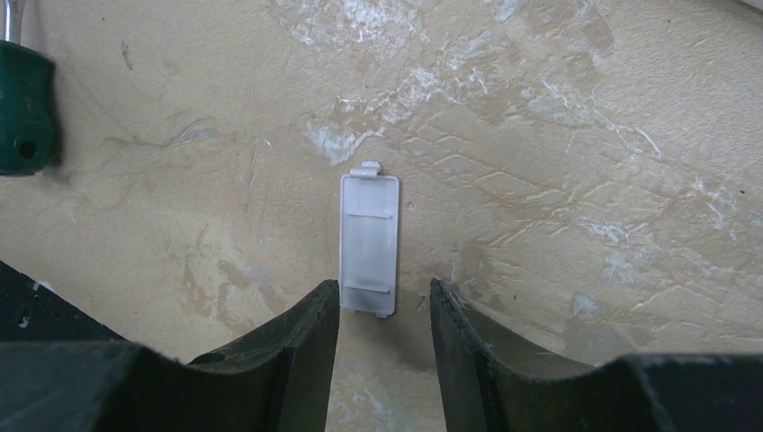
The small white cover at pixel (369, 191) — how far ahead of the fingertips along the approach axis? Roughly 3.1 cm.
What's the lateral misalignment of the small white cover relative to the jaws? Estimate: 0.6 cm to the left.
